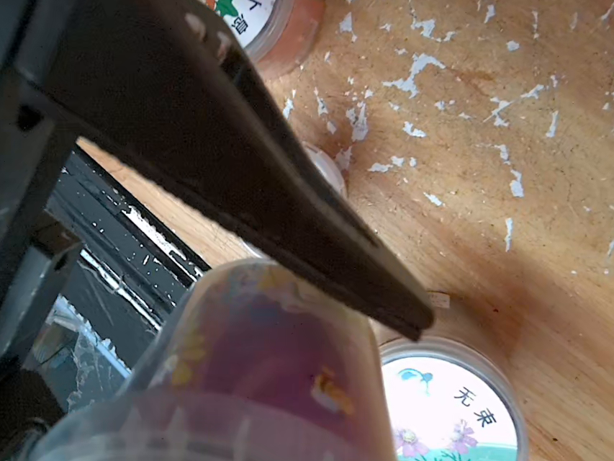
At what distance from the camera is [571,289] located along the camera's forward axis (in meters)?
0.317

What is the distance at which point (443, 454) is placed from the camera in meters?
0.262

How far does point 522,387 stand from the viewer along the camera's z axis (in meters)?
0.335

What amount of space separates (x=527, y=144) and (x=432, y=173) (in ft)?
0.169

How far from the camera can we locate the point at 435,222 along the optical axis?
32.7 centimetres

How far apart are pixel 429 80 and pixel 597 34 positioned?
0.083m

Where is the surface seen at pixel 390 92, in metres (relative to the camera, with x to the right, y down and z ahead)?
(0.049, -0.081, 0.318)

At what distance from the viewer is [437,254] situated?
331 millimetres

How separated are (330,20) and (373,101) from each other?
56 mm

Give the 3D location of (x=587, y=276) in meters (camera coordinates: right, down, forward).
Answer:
(0.155, 0.024, 0.314)

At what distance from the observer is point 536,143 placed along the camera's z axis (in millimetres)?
306

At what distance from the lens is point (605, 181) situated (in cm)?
30.3

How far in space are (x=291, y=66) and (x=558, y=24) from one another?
148 mm

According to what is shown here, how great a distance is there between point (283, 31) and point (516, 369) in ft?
0.785

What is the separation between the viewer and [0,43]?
0.063m

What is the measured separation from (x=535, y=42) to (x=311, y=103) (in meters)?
0.129

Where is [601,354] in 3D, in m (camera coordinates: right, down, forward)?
(0.165, 0.066, 0.320)

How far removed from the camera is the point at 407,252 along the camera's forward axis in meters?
0.335
